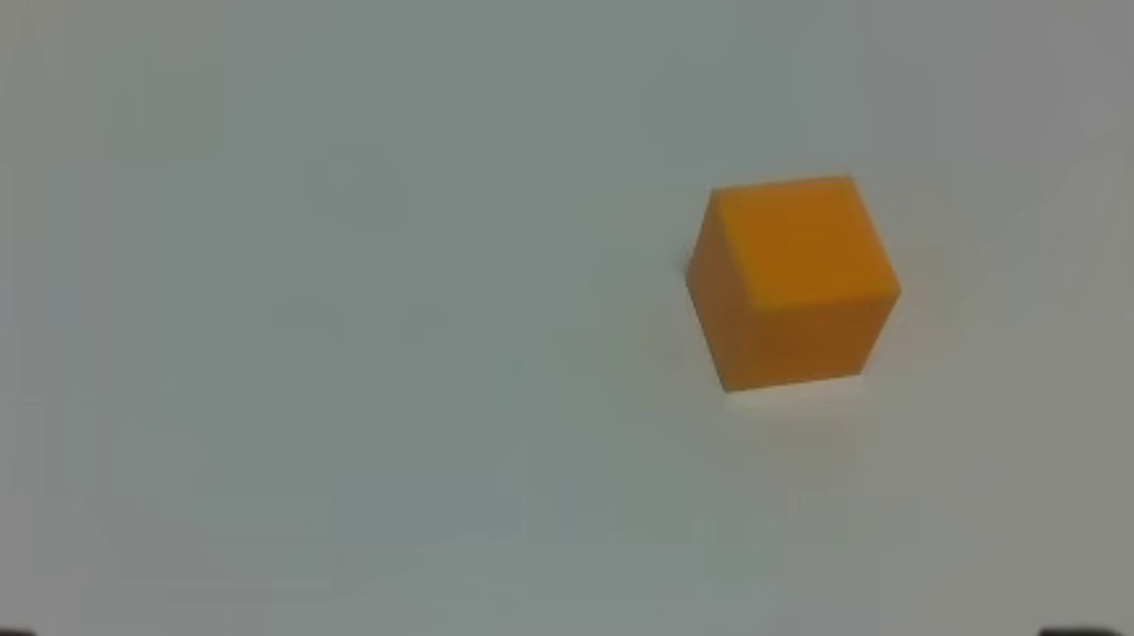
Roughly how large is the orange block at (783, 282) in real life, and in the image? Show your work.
Physical size ≈ 4.9 cm
Opposite edges: (693, 294), (892, 268)
Size in the image = sqrt((892 - 693)^2 + (294 - 268)^2) = 201 px
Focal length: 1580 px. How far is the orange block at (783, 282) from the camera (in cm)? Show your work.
Distance = focal length * physical size / size in the image = 1580 * 4.9 / 201 = 38.5 cm
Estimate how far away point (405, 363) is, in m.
0.37
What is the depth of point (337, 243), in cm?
39.1
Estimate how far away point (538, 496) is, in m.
0.36
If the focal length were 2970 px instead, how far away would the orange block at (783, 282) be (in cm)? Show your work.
Distance = focal length * physical size / size in the image = 2970 * 4.9 / 201 = 72.4 cm
